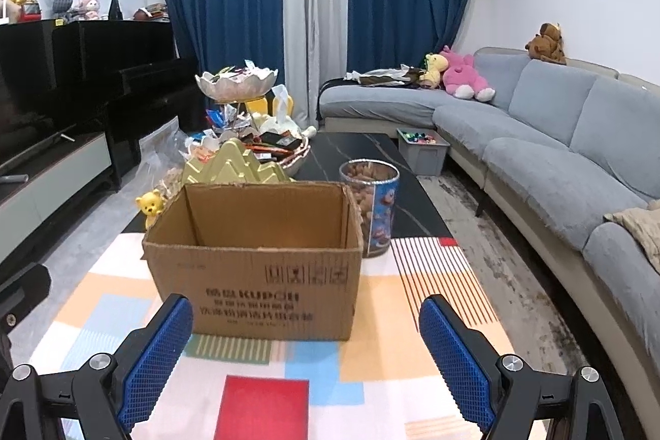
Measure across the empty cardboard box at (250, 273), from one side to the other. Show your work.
Actual span ≈ 20.5 cm
Opposite edges: (246, 338), (257, 183)
Apparent span = √((257 − 246)² + (338 − 183)²) = 155 px
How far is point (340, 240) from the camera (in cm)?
45.4
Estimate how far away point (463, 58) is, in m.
2.299
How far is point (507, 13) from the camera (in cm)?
186.4
